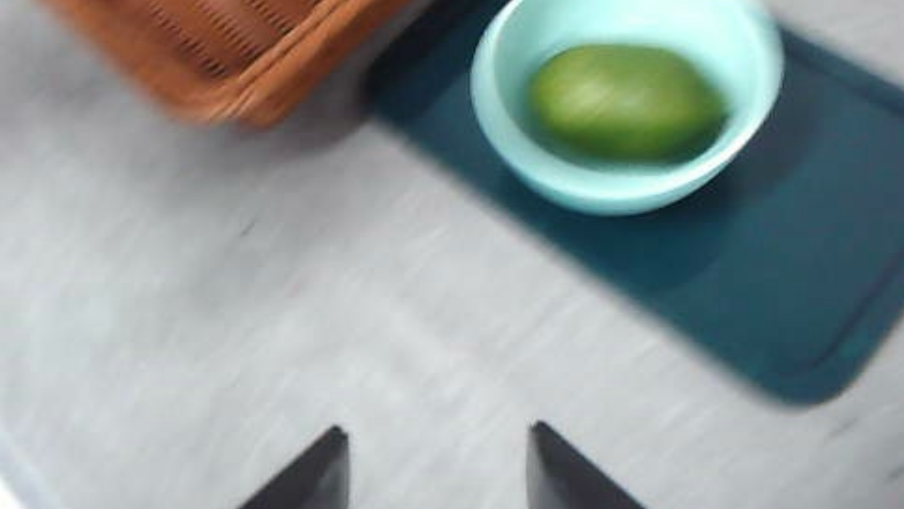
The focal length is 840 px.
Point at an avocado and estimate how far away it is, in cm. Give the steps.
Location: (626, 101)
Edges: (526, 98), (726, 109)
Size in the image = √((726 − 526)² + (109 − 98)²) = 200 px
Physical size ≈ 8.5 cm
Depth = focal length × physical size / size in the image = 840 × 8.5 / 200 = 35.7 cm
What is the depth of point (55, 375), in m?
0.401
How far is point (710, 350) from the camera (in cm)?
35.1
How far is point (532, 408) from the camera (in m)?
0.358
